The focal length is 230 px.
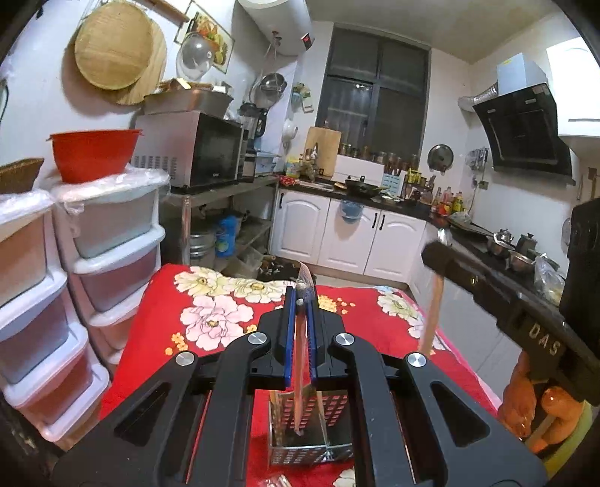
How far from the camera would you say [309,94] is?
196.8 centimetres

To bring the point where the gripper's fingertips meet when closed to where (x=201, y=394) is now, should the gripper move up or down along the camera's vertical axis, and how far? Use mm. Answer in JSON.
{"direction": "down", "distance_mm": 17}

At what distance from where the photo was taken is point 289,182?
1728mm

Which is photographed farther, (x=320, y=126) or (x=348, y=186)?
(x=320, y=126)

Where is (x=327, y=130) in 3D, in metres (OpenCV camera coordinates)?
(0.271, -1.063, 2.078)

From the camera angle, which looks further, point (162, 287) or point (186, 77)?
point (186, 77)

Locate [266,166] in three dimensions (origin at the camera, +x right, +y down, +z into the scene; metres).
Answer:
(-0.236, -0.517, 1.588)

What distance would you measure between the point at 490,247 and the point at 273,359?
4.193 ft

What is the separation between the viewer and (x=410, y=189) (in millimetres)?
2057

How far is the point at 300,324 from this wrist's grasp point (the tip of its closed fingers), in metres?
0.022

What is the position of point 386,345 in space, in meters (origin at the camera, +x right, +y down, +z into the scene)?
(0.206, 0.253, 0.481)

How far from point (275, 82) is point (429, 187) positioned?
1753 millimetres

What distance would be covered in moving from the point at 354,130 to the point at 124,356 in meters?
2.515

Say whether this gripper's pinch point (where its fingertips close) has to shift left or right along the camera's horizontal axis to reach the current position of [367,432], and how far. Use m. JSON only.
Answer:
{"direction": "right", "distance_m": 0.017}

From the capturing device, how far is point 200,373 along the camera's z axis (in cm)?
6.2

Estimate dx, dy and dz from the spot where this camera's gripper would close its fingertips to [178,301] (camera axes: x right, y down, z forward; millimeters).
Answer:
(-286, 112, 348)

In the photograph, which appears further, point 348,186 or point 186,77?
point 348,186

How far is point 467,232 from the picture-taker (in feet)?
4.088

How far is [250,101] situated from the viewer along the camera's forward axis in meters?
1.666

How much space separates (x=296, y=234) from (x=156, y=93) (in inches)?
57.83

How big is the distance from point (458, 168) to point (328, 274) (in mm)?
1775

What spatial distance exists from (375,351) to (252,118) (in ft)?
4.240

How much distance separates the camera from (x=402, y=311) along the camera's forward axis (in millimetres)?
630

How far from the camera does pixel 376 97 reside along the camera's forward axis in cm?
203.5

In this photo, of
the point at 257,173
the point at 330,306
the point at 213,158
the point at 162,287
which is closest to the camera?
the point at 162,287

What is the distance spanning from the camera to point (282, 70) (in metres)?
1.681

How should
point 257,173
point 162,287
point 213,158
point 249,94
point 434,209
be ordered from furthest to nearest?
point 434,209 → point 249,94 → point 257,173 → point 213,158 → point 162,287
